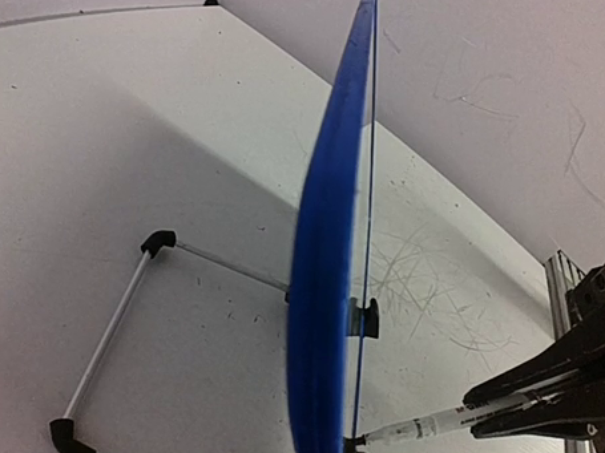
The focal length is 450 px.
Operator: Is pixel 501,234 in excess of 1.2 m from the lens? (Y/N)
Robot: N
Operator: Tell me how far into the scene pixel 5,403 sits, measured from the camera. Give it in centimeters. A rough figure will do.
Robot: 17
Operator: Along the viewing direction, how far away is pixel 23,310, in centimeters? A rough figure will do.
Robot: 21
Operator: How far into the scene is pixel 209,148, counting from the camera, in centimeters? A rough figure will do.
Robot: 40
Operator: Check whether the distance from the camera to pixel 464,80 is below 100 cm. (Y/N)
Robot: Y
